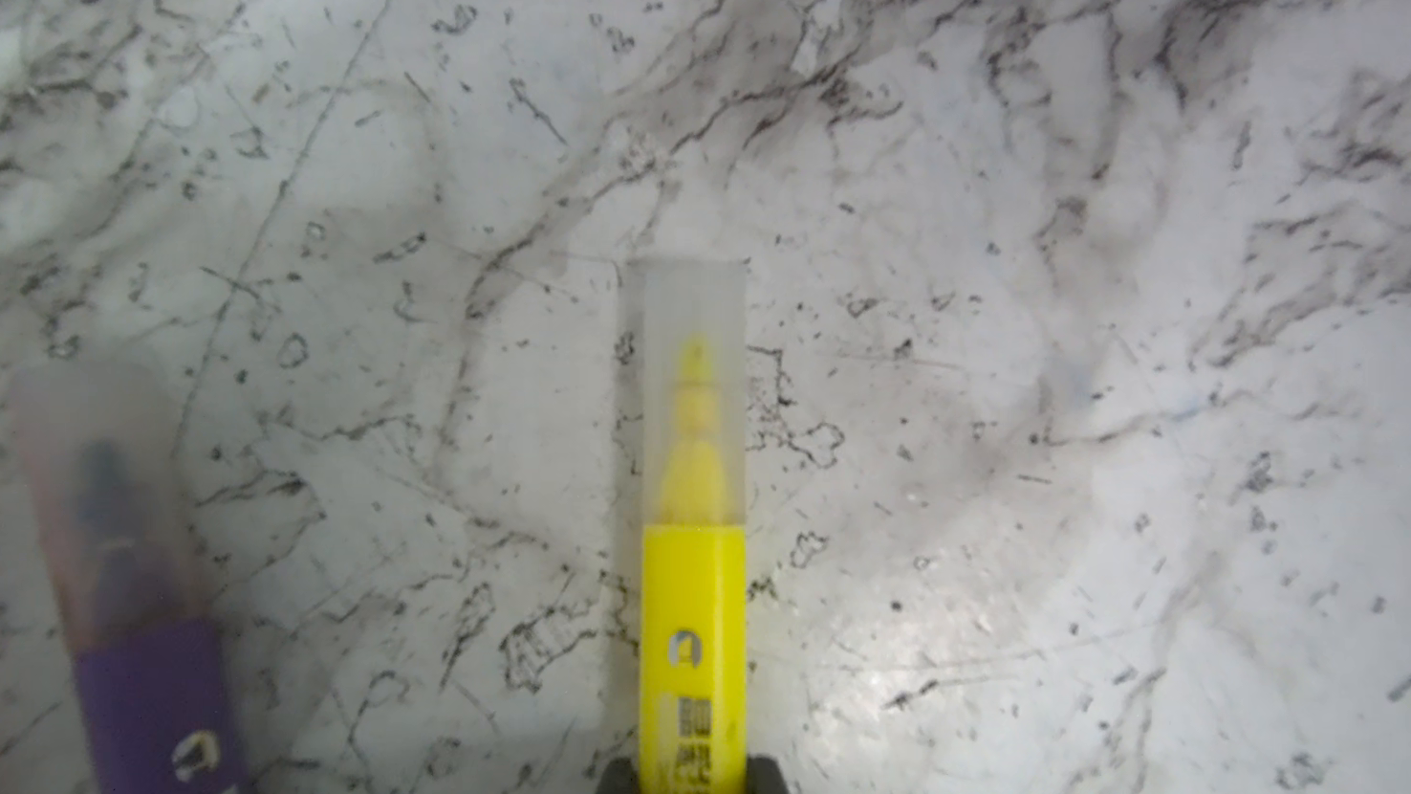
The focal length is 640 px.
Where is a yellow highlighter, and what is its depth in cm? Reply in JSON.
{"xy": [690, 743], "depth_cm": 8.4}
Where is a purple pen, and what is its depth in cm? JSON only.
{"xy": [91, 412], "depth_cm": 9.3}
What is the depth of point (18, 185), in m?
0.09
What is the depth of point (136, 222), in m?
0.10
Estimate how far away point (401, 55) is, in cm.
10.0
